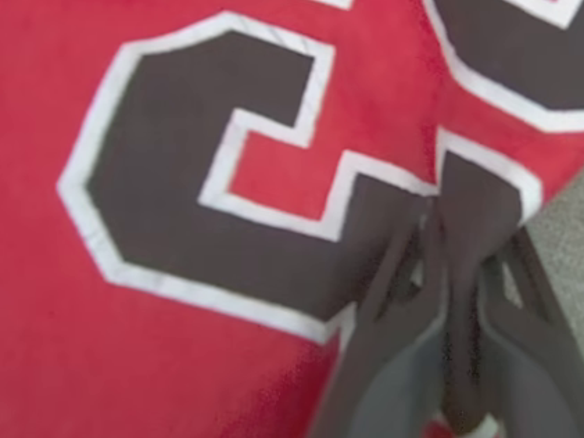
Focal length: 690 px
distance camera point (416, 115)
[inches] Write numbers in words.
four inches

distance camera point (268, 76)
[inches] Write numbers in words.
four inches

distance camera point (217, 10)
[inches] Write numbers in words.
four inches

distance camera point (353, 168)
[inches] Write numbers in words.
four inches

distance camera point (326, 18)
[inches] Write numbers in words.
four inches

